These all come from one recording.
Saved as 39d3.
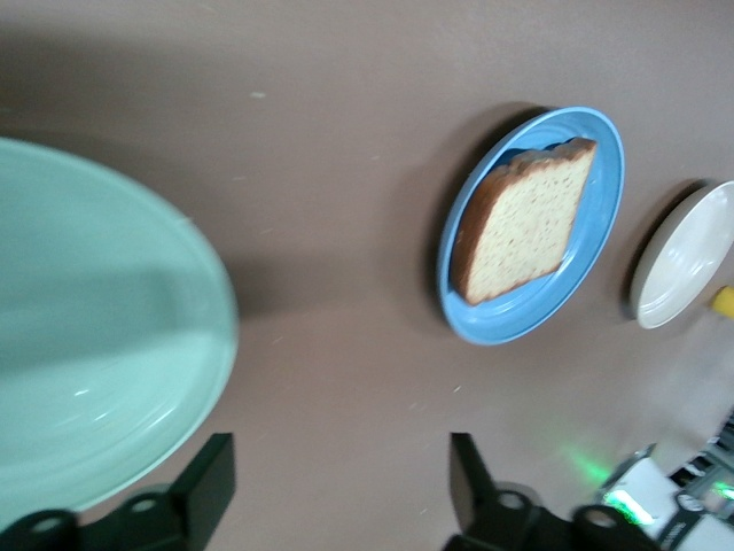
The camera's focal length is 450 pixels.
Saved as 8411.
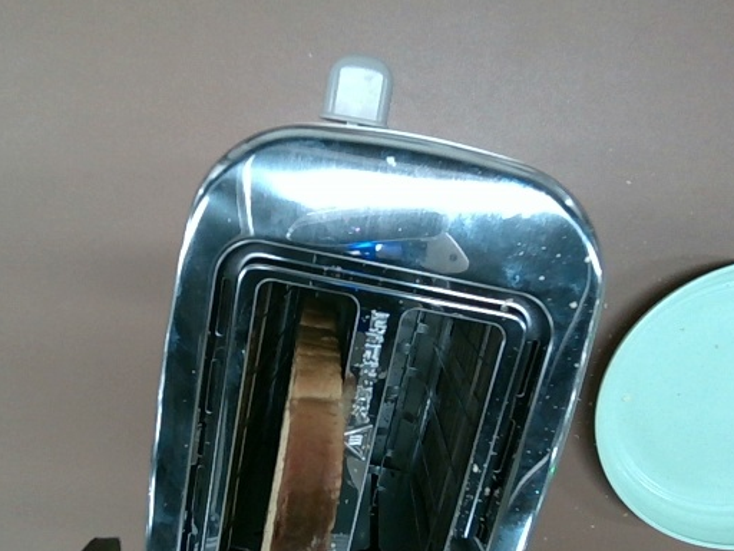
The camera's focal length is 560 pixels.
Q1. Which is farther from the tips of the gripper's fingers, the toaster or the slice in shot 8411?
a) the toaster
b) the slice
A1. a

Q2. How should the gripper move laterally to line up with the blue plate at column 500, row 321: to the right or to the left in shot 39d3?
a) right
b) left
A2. a

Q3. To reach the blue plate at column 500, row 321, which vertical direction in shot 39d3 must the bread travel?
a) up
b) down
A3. b

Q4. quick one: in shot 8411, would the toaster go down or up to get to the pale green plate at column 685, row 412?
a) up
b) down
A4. b

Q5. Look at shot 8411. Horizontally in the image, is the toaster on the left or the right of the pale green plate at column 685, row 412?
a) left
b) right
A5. a

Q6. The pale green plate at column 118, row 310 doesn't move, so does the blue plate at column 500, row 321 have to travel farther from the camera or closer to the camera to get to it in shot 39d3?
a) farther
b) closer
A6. b

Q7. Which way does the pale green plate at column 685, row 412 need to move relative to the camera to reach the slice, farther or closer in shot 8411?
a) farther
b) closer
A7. b

